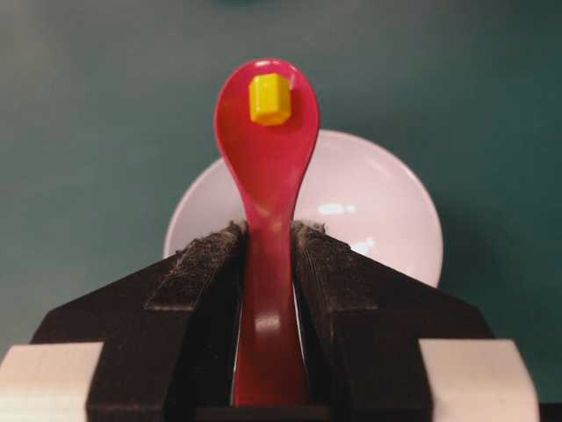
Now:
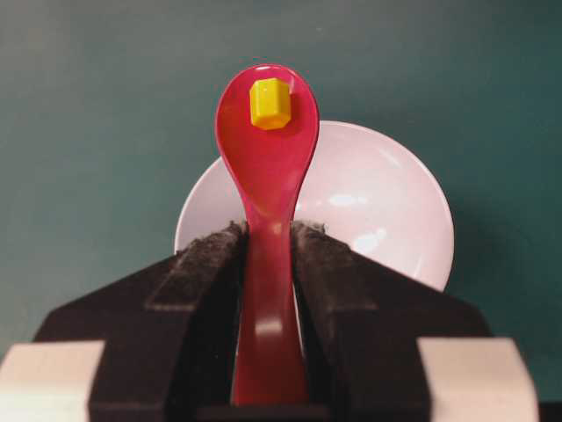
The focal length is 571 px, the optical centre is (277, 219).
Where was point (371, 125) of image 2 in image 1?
[360, 134]
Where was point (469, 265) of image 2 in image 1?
[457, 272]
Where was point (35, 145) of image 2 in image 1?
[27, 154]
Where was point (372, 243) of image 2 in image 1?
[362, 250]
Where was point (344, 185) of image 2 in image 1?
[334, 193]
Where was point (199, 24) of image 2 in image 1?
[190, 34]
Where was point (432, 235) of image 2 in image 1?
[421, 241]
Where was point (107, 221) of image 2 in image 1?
[99, 230]
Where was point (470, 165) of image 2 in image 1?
[457, 173]
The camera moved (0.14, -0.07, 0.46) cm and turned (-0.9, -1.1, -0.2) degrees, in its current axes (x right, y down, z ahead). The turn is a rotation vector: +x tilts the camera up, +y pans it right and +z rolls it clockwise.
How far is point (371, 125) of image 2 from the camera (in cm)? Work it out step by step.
Match in image 1: (360, 134)
Lens distortion: small
With the camera's turn undone = (360, 134) rotated by (0.9, 1.1, 0.2) degrees = (372, 125)
Disparity in x = 372 - 371 = 1 px, too small to triangulate
Estimated depth ≈ 43.0 cm
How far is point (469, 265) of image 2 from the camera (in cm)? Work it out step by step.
Match in image 1: (457, 272)
Lens distortion: small
With the camera's turn undone = (457, 272) rotated by (0.9, 1.1, 0.2) degrees = (469, 264)
Disparity in y = 264 - 265 = -1 px, too small to triangulate
Estimated depth ≈ 36.2 cm
